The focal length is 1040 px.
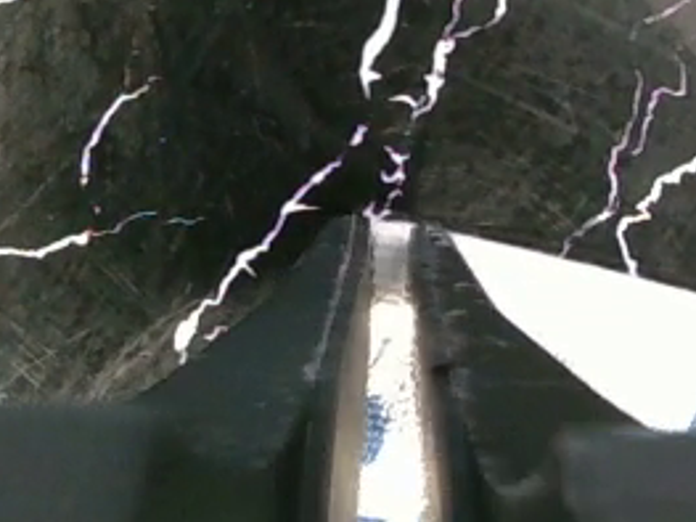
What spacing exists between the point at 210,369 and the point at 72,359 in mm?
64

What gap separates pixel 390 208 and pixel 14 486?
4.66 inches

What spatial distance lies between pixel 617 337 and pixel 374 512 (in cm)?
4.8

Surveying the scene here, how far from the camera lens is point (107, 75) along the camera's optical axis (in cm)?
13.7

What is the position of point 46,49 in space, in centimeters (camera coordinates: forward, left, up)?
(13.4, 3.9, 2.8)

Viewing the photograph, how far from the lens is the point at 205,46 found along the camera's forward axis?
0.456 feet

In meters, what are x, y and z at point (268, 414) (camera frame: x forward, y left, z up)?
(0.082, 0.006, -0.012)

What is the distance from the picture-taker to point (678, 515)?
3.9 cm

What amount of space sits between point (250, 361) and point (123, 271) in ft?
0.19

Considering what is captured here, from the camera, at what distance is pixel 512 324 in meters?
0.10

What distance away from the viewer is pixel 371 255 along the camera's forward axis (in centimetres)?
14.9

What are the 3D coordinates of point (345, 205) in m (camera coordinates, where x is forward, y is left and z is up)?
(0.152, 0.000, 0.008)

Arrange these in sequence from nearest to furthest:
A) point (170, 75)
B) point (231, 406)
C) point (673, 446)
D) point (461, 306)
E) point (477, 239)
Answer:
point (673, 446)
point (231, 406)
point (461, 306)
point (170, 75)
point (477, 239)

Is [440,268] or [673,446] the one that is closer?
[673,446]

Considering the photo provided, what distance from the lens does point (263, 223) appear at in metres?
0.15

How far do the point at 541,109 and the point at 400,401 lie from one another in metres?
0.05

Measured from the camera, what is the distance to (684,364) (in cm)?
17.4

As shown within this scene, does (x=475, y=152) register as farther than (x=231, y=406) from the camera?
Yes

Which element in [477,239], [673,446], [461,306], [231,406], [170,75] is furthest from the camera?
[477,239]

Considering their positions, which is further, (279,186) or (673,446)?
(279,186)

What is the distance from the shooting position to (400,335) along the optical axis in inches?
6.15

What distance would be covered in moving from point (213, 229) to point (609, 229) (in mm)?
63

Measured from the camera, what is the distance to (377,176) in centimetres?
15.2
